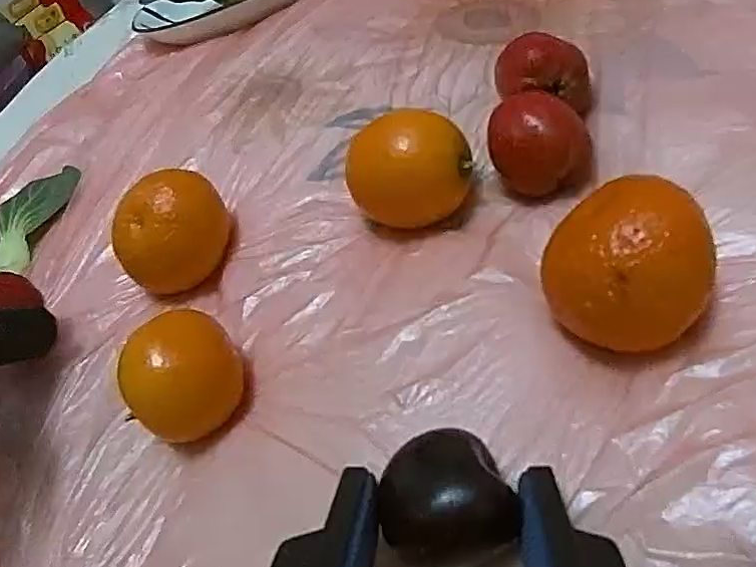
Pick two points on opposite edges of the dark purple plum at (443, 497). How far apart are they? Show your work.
Real span ≈ 2.5 cm
Endpoints: (427, 431), (460, 560)
Span in pixels = sqrt((460 - 427)^2 + (560 - 431)^2) = 133 px
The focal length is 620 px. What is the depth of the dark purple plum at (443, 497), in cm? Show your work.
Depth = focal length * real span / span in pixels = 620 * 2.5 / 133 = 11.7 cm
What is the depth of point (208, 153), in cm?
24.6
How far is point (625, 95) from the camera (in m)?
0.206
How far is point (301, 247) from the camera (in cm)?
20.3
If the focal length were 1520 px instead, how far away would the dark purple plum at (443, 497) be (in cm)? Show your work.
Depth = focal length * real span / span in pixels = 1520 * 2.5 / 133 = 28.6 cm
